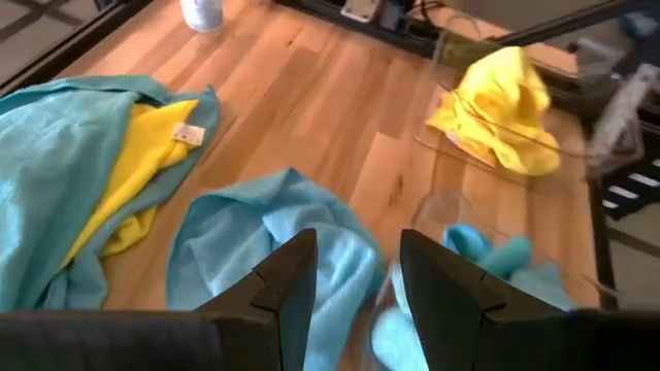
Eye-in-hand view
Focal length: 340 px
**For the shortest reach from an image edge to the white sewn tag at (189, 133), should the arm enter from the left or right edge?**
left

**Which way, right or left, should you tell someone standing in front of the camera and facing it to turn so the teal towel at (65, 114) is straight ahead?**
right

